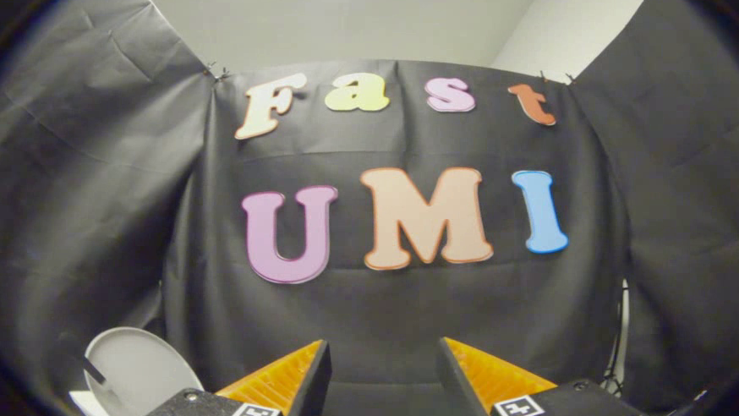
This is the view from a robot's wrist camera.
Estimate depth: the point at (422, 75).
0.983 meters
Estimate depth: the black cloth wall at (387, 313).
0.581 meters
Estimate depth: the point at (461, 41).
2.063 meters
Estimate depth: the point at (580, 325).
0.550 meters
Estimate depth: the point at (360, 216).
0.707 meters
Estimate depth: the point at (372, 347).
0.540 meters
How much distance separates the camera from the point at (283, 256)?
0.670 meters
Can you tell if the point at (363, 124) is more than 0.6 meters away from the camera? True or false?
true
